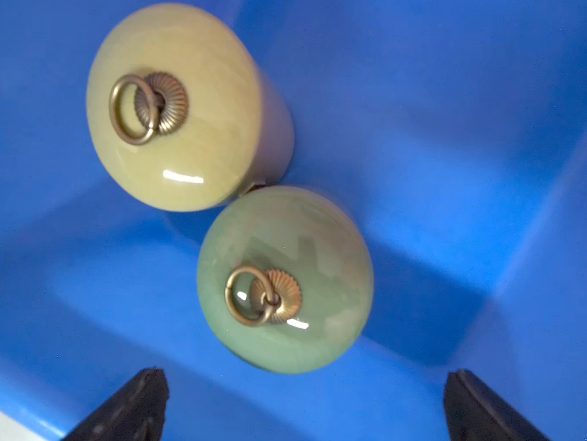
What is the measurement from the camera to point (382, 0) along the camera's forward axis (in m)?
0.187

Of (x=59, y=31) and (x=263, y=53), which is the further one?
(x=263, y=53)

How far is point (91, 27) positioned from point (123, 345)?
0.476ft

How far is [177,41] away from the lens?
0.123 metres

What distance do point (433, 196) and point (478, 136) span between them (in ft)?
0.148

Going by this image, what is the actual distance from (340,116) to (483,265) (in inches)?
5.40

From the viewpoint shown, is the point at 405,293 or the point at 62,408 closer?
the point at 62,408

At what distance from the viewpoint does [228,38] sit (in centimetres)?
12.8

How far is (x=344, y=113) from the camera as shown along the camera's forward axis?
200mm

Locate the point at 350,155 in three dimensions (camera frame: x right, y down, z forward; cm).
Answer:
(4.1, -4.3, 20.2)

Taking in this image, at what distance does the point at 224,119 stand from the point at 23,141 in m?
0.099

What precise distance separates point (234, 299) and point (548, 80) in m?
0.222

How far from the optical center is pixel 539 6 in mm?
170

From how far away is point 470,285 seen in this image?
0.643ft

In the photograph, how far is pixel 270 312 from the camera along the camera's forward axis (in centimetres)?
11.9

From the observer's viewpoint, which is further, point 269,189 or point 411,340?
point 411,340

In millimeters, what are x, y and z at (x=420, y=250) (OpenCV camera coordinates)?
(90, 19, 201)

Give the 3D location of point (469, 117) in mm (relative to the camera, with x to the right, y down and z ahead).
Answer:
(116, -63, 185)

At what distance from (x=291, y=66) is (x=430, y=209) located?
0.434 ft

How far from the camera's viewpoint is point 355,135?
0.200 metres

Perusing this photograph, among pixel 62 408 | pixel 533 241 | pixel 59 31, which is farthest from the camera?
pixel 533 241

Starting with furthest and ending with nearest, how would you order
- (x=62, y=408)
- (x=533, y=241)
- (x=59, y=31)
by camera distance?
(x=533, y=241), (x=59, y=31), (x=62, y=408)

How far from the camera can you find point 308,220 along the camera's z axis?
0.418 ft
